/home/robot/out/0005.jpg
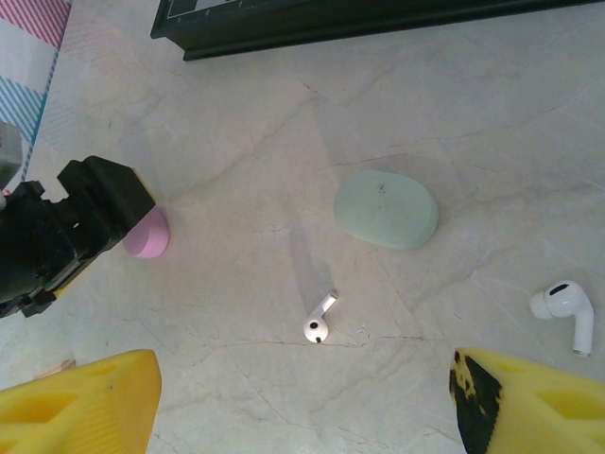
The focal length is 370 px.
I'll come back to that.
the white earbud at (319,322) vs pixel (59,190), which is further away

Pixel (59,190).

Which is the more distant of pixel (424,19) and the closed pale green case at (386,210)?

Pixel (424,19).

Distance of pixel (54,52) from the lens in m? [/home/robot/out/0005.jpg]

~0.650 m.

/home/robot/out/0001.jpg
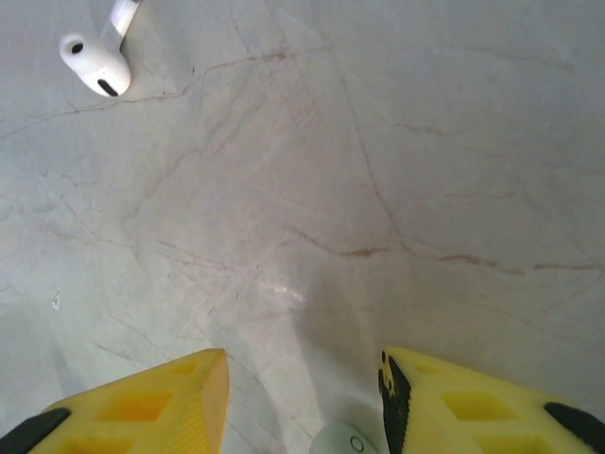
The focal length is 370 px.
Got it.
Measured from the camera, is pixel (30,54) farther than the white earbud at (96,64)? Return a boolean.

True

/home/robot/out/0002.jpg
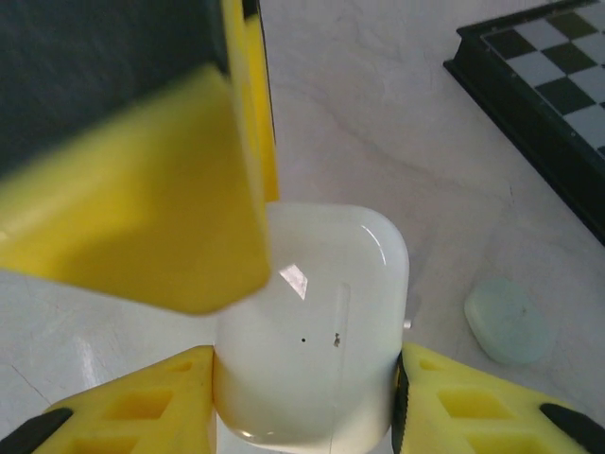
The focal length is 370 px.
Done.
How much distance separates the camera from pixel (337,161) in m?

~0.348 m.

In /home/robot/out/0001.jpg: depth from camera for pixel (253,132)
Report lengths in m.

~0.102 m.

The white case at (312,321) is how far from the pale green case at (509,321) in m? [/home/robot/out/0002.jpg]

~0.225 m.

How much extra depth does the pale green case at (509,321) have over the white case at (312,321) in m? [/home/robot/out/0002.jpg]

~0.170 m.

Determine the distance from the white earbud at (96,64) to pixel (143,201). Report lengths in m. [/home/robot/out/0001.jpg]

~0.045 m.

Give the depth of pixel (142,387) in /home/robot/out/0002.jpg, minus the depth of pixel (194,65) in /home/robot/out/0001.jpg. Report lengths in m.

-0.038 m.

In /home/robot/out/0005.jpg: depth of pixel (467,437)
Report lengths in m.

~0.085 m.

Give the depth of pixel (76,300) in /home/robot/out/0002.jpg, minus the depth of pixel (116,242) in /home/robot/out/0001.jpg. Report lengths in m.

0.138 m.

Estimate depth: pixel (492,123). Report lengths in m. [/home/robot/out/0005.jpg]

~0.207 m.

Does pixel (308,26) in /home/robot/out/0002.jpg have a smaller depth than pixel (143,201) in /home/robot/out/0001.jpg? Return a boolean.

False

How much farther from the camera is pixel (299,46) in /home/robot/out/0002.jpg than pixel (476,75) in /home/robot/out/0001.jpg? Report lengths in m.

0.355 m.

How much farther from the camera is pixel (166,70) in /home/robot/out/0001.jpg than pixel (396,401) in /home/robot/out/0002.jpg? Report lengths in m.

0.026 m.

